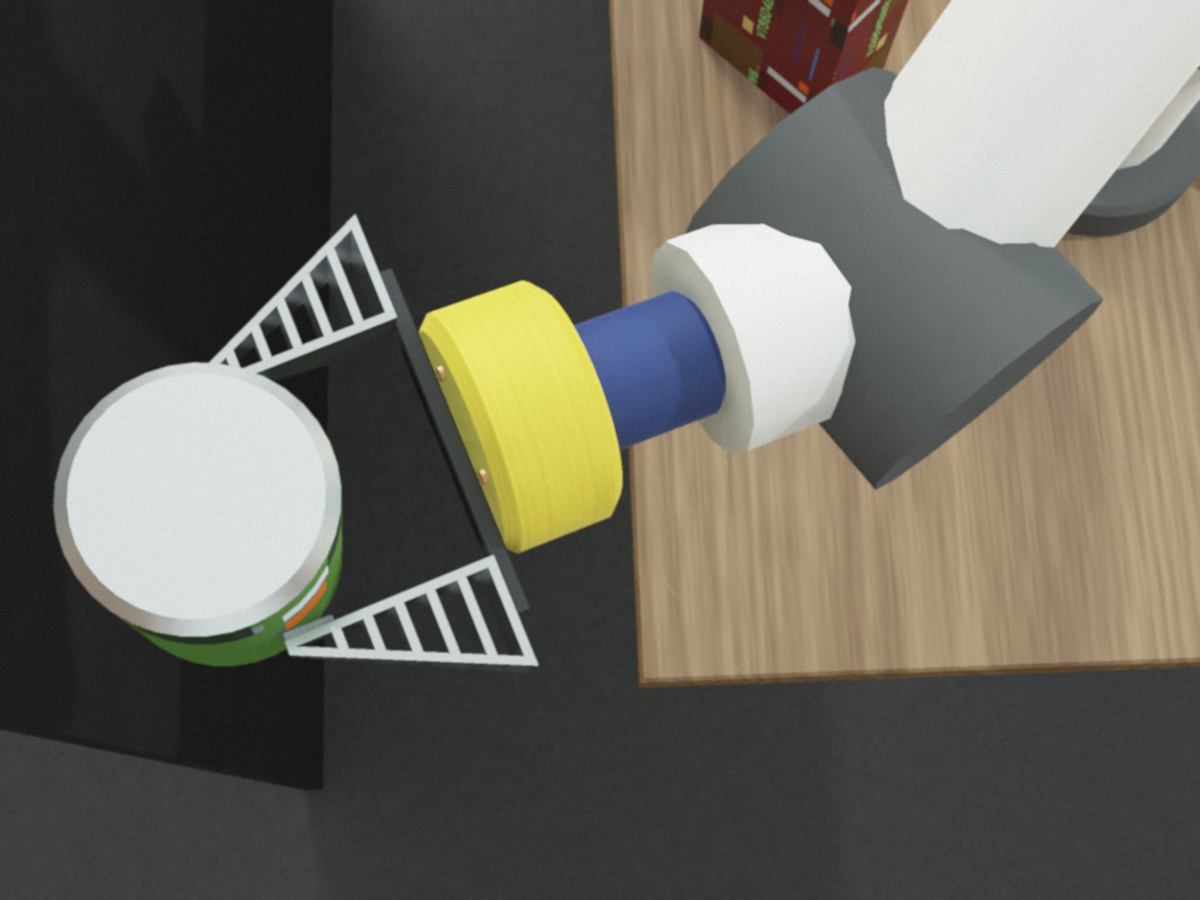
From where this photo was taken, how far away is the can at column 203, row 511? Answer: 38.1 cm
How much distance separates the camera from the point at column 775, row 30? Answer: 78.9 cm
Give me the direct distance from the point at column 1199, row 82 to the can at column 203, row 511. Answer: 55.7 cm
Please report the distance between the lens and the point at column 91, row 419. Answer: 38.3 cm
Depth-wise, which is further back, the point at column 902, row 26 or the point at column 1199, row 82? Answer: The point at column 902, row 26
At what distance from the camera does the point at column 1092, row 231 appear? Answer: 81.8 cm
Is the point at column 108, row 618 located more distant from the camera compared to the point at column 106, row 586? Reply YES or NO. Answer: YES
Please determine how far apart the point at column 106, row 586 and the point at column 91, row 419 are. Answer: 4.5 cm
